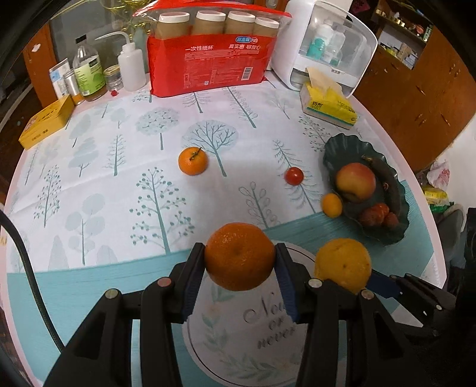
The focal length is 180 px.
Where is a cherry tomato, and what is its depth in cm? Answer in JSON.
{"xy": [293, 176], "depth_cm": 25.3}
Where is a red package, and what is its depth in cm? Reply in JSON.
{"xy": [187, 63], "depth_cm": 26.9}
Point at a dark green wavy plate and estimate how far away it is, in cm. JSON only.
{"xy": [342, 149], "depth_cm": 31.5}
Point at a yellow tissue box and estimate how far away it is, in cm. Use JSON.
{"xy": [329, 106], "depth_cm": 33.6}
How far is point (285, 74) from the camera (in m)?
0.38
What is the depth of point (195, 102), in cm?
33.2
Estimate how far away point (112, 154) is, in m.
0.25
